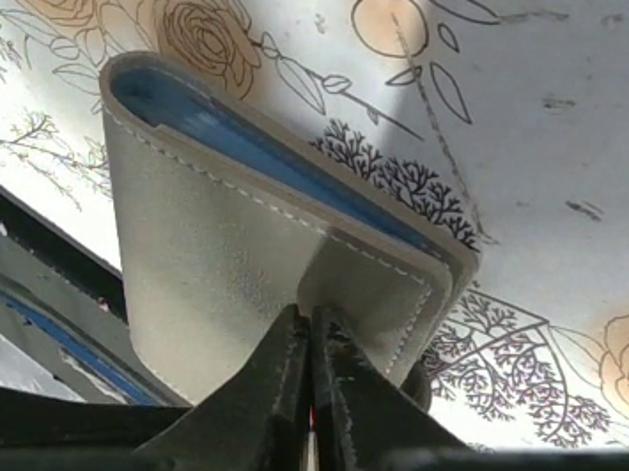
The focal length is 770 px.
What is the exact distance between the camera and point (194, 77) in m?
0.144

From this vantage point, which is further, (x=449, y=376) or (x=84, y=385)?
(x=84, y=385)

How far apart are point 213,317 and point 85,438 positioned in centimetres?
4.6

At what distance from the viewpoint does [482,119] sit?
0.366 feet

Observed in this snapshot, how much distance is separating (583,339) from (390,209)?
0.040 metres

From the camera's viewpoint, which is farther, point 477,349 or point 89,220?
point 89,220

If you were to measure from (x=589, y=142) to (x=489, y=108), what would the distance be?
1.5cm

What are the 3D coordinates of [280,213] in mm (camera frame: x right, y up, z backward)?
(-6, 4, -131)

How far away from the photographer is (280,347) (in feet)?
0.380

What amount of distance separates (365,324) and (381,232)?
0.018 meters

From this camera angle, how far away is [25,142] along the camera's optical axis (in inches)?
8.45

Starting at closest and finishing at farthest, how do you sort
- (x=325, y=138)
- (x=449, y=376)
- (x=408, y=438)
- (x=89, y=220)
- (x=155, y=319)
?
1. (x=408, y=438)
2. (x=325, y=138)
3. (x=449, y=376)
4. (x=155, y=319)
5. (x=89, y=220)

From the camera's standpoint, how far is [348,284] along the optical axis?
0.136 metres

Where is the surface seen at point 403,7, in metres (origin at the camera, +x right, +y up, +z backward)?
(0.012, 0.032, -0.107)

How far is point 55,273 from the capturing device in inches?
10.87

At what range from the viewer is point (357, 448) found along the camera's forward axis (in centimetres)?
7.9

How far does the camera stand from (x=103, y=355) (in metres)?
0.309

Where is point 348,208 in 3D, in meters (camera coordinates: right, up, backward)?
(0.006, 0.005, -0.134)

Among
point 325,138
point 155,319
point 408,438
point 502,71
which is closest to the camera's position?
point 408,438

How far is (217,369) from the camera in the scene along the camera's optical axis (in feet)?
0.623

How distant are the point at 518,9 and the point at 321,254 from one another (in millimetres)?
55

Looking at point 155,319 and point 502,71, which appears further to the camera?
point 155,319

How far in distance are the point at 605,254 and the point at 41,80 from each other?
0.443 feet
